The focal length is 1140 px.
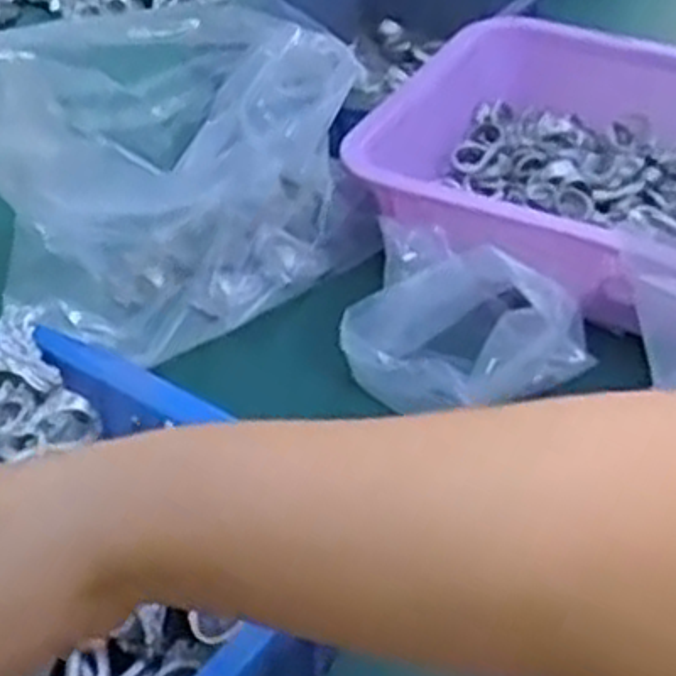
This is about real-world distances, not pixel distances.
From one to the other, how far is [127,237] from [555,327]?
239 mm

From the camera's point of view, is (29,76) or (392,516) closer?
(392,516)

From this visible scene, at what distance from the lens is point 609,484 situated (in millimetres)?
286

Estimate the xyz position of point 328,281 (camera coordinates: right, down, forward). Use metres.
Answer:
(-0.006, -0.034, 0.687)

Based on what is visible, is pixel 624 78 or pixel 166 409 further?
pixel 624 78

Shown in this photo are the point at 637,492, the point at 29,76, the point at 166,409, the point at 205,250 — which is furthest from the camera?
the point at 205,250

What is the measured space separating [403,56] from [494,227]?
1.025 feet

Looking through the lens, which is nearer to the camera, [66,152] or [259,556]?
[259,556]

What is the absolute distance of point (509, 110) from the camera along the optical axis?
750mm

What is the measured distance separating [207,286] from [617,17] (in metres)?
0.539

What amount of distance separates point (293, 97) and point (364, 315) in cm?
15.6

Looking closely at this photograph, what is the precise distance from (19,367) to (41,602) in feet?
0.759

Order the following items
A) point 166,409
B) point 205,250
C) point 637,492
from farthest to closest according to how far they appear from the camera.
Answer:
1. point 205,250
2. point 166,409
3. point 637,492

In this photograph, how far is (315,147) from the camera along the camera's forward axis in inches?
26.30

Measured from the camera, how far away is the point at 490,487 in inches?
11.37

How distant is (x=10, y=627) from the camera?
28.3 cm

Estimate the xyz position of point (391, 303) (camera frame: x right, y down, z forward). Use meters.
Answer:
(0.028, -0.018, 0.598)

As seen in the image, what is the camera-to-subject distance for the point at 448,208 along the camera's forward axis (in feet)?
2.014

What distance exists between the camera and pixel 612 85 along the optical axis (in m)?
0.727

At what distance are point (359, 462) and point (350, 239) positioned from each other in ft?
1.334

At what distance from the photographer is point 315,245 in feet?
2.285

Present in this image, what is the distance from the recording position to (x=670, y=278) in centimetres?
57.2

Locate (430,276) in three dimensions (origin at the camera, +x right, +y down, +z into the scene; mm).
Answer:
(47, -32, 588)
